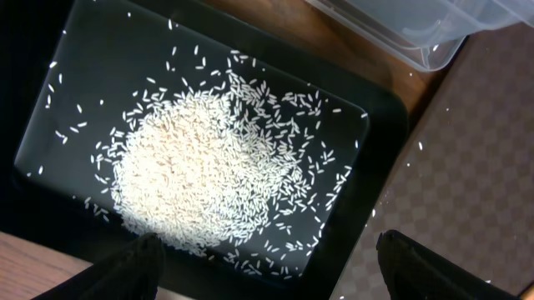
Estimate the camera's range to the black tray seen at (48,222). 198 millimetres
Looking down from my wrist, is the black tray seen at (48,222) off to my left? Yep
